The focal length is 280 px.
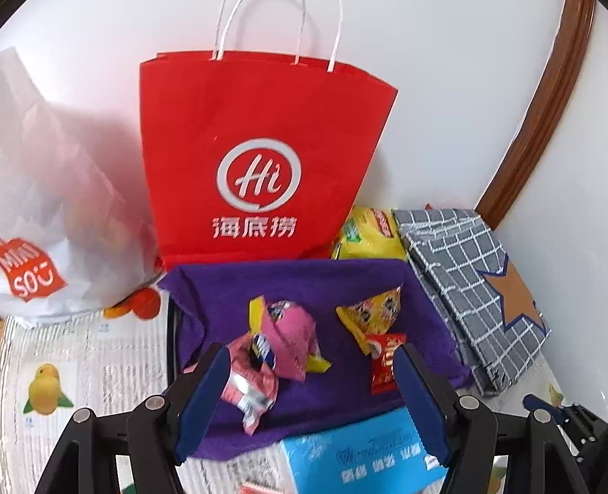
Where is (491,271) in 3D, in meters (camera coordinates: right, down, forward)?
(0.362, 0.038, 0.443)

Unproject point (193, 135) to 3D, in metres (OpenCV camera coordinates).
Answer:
(-0.096, -0.100, 0.214)

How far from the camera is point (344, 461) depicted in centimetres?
16.7

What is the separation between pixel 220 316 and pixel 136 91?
11.56 inches

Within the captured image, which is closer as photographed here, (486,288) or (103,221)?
(103,221)

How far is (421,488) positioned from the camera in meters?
0.153

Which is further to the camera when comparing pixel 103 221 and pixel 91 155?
pixel 91 155

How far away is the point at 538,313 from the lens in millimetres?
380

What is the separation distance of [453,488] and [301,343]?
20.1 centimetres

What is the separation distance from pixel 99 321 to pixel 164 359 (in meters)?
0.105

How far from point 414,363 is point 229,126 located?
224mm

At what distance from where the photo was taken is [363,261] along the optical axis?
0.387 metres

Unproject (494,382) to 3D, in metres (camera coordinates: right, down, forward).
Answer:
(0.252, 0.171, 0.265)

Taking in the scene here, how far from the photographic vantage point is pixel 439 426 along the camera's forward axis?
0.060 meters

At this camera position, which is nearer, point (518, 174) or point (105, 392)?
point (105, 392)

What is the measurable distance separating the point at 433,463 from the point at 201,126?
1.190 feet

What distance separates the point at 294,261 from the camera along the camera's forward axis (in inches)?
14.03

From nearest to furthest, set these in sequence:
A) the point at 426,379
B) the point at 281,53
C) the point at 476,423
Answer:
the point at 476,423 → the point at 426,379 → the point at 281,53

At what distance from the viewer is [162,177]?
0.233 metres

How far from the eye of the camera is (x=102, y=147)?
10.55 inches

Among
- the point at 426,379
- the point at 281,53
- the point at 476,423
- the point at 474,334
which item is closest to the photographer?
the point at 476,423

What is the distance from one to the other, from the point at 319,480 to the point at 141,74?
343 mm

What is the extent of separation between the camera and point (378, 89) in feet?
0.715
